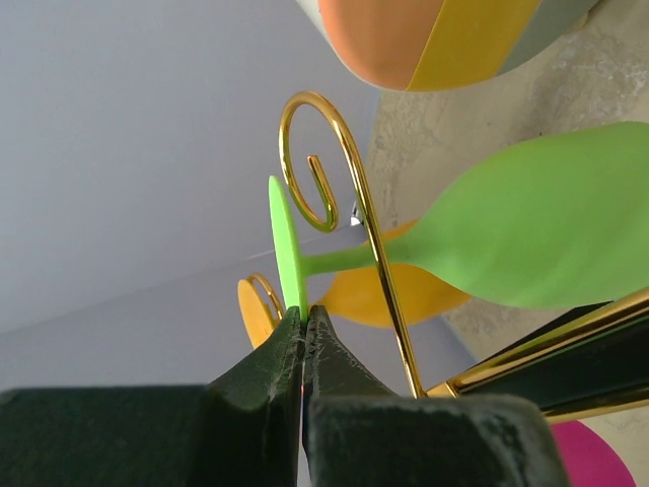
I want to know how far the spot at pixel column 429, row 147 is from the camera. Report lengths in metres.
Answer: 0.505
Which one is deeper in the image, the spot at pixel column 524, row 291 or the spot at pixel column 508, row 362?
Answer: spot at pixel column 524, row 291
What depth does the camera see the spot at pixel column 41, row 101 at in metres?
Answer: 0.389
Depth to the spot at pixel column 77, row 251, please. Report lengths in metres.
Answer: 0.524
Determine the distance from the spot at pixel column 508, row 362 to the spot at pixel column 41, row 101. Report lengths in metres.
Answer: 0.474
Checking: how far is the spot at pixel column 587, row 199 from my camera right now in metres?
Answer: 0.146
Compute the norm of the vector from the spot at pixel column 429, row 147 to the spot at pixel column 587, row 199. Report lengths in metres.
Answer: 0.376
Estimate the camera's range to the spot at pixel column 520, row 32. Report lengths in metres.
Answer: 0.256
